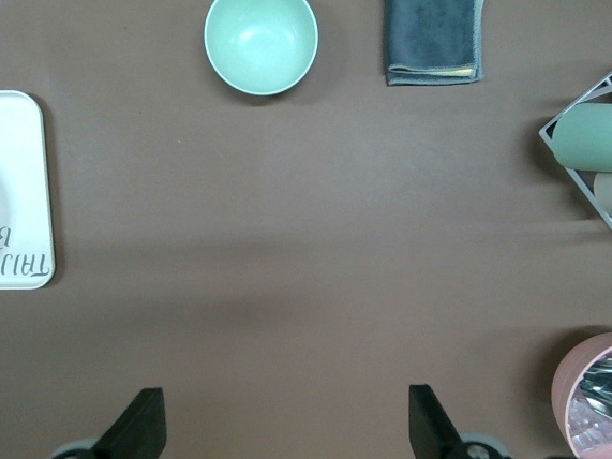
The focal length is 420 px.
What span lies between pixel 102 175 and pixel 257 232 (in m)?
0.225

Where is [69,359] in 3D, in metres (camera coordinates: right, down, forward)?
(-0.341, 0.188, 0.596)

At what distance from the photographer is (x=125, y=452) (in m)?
0.117

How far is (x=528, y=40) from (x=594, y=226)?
26.5cm

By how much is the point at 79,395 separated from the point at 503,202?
66.0 centimetres

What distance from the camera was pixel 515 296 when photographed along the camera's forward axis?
0.565m

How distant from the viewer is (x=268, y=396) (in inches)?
23.26

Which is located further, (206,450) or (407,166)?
(206,450)

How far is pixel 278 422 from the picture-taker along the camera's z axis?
1.949 feet

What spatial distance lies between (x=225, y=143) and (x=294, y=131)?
3.67 inches

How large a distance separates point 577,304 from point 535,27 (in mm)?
377

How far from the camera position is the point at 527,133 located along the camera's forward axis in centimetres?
54.6

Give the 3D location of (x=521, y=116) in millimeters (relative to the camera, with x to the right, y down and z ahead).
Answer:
(286, -150, 545)

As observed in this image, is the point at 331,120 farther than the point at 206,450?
No

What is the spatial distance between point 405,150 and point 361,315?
0.233m

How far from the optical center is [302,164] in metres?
0.560

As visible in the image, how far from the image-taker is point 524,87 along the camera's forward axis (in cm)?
54.1

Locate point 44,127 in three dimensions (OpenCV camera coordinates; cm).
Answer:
(-35.3, -13.8, 56.7)

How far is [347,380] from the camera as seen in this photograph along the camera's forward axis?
58.5cm

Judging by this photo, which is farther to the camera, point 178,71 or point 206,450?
point 206,450

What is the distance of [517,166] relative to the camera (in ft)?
1.807
